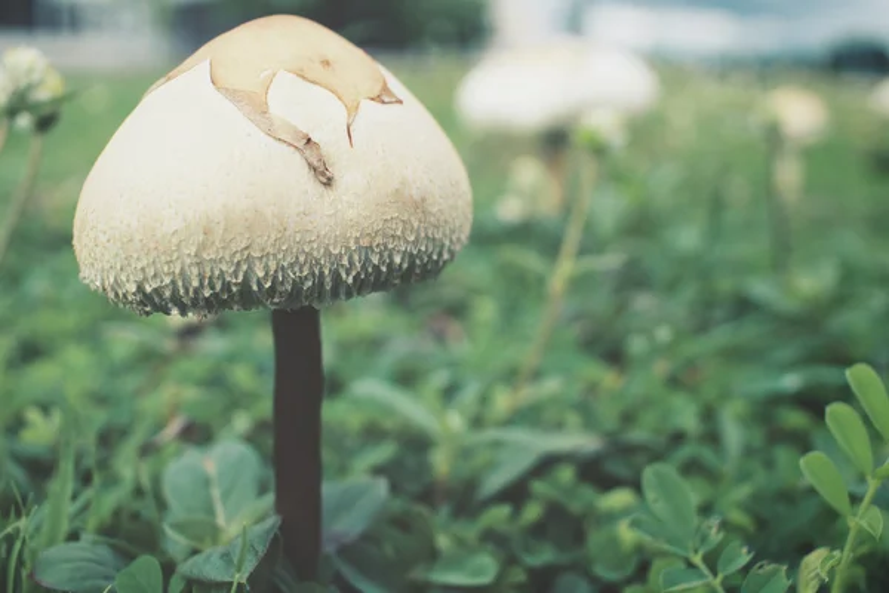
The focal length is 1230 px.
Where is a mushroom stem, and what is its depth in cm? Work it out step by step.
Pixel: (298, 435)
Edge pixels: (295, 310), (301, 580)
Span in the image = sqrt((301 - 295)**2 + (580 - 310)**2) = 270 px
True span ~ 7.4 cm
Depth = focal length * true span / span in the image = 1230 * 7.4 / 270 = 33.7 cm
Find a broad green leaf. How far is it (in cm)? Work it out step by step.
Pixel: (231, 556)
Edge pixels: (187, 578), (279, 524)
Span in the image = sqrt((279 - 187)**2 + (578 - 524)**2) = 107 px
True span ~ 2.7 cm
Depth = focal length * true span / span in the image = 1230 * 2.7 / 107 = 31.0 cm
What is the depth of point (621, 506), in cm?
39.0
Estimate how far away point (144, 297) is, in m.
0.297
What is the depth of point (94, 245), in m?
0.301
